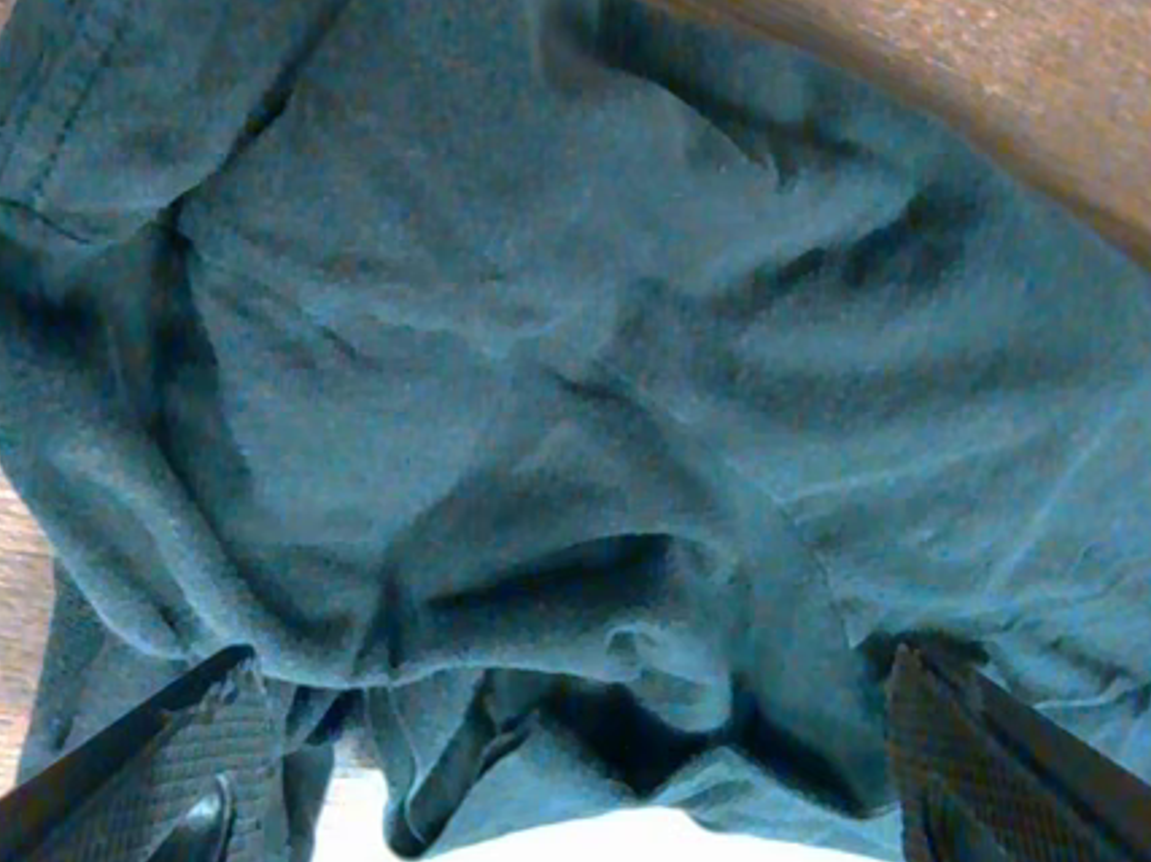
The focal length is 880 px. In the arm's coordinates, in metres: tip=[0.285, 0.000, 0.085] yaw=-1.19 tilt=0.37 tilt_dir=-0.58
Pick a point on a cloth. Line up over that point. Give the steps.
Cloth: pixel (556, 378)
Going straight down, the gripper lands at: (450, 444)
Offset right in the picture ≈ 0.022 m
Offset up in the picture ≈ 0.013 m
Picture right, in the arm's axes = (cos(yaw), sin(yaw)) = (cos(-1.19), sin(-1.19)) = (0.372, -0.928)
Picture up, in the arm's axes = (-sin(yaw), cos(yaw)) = (0.928, 0.372)
Move = offset right × picture right + offset up × picture up = 0.022 × (0.372, -0.928) + 0.013 × (0.928, 0.372) = (0.020, -0.016) m
Goal = tip + move = (0.285, 0.000) + (0.020, -0.016) = (0.305, -0.016) m
Distance to move = √(0.020² + (-0.016)²) = 0.026 m
Lined up already (within 0.02 m)? 0.026 ≥ 0.02, so no
